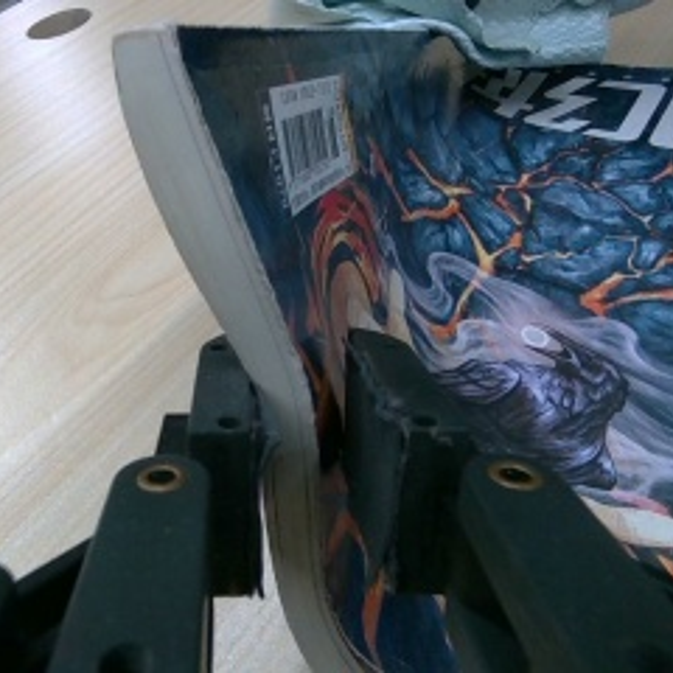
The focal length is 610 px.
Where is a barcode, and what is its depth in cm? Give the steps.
Location: (309, 138)
Endpoints: (303, 82), (320, 196)
Apparent span = sqrt((320 - 303)^2 + (196 - 82)^2) = 115 px
Real span ≈ 1.9 cm
Distance = focal length * real span / apparent span = 610 * 1.9 / 115 = 10.1 cm
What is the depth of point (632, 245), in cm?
18.4
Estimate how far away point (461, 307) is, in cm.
17.8
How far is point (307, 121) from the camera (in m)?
0.102
